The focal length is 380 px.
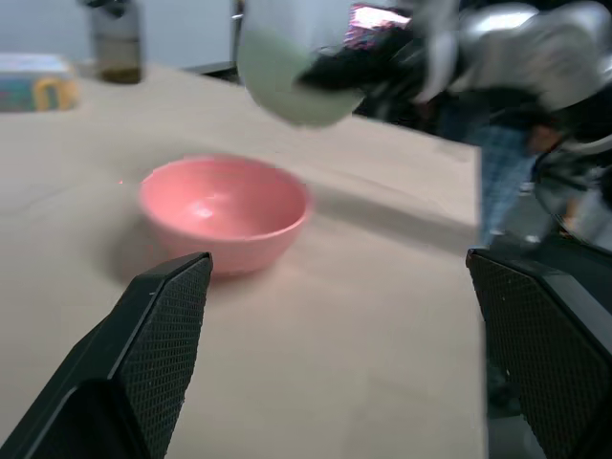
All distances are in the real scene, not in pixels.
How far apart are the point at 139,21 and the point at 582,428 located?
78.2 cm

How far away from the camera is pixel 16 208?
0.327m

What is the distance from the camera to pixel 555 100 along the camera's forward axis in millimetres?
300

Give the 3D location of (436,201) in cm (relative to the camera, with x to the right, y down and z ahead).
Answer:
(16.0, -3.4, 47.7)

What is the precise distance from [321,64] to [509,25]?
0.145 meters

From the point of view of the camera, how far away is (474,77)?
307mm

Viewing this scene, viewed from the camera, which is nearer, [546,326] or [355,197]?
[546,326]

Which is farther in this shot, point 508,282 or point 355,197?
point 355,197

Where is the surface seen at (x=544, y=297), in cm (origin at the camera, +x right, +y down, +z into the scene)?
(4.4, 1.3, 7.1)

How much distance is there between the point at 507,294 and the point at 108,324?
3.18 inches

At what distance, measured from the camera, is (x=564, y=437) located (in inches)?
2.53

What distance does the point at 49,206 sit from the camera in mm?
338

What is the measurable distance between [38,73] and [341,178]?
42.6cm

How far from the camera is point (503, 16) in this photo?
0.291 m

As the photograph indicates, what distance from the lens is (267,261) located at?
29.5cm

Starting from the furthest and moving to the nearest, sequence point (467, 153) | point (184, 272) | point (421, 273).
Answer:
point (467, 153) → point (421, 273) → point (184, 272)

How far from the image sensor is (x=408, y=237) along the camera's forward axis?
1.287 ft

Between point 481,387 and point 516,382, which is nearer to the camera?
point 516,382

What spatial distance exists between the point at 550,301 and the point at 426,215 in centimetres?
38.4

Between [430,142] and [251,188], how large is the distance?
48.5 cm

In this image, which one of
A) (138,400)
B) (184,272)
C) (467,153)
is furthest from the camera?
(467,153)

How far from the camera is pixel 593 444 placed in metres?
0.062

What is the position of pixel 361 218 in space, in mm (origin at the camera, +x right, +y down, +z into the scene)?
(57, -11, 411)
